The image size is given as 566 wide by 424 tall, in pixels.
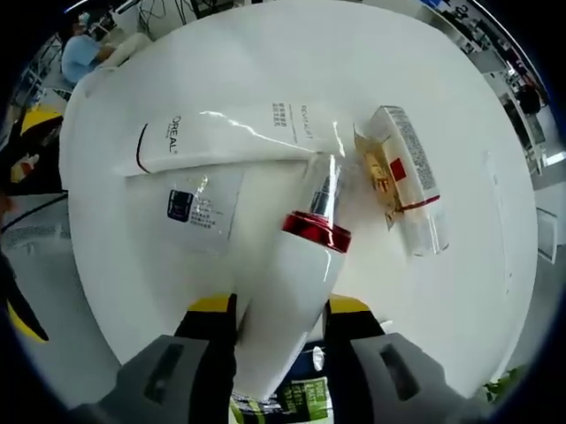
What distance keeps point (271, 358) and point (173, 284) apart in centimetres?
9.4

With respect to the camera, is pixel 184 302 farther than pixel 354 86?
No

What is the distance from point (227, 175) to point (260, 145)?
0.033 m

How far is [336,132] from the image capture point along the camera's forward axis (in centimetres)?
13.8

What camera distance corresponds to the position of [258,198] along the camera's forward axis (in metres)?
0.132

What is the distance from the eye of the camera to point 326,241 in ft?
0.289

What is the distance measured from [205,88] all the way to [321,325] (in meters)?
0.235

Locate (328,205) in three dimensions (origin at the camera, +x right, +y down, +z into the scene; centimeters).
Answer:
(2.5, -0.4, 9.6)

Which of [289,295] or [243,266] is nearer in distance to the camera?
[289,295]

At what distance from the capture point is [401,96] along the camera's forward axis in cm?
14.6

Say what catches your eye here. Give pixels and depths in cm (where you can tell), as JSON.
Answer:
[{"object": "clear box", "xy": [408, 176]}, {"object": "small white sachet", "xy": [199, 208], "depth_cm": 13.0}, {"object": "white bottle", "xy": [288, 292], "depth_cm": 8.5}, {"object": "white table", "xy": [264, 53], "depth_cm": 15.2}]

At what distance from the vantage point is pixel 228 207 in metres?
0.130

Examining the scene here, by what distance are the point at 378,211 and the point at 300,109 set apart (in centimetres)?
10.4

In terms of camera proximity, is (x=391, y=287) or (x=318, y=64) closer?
(x=391, y=287)

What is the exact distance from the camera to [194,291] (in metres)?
0.123

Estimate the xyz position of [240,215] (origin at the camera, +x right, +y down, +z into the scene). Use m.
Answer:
(-0.028, 0.003, 0.130)

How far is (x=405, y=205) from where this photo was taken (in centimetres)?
12.5

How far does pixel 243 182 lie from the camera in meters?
0.133
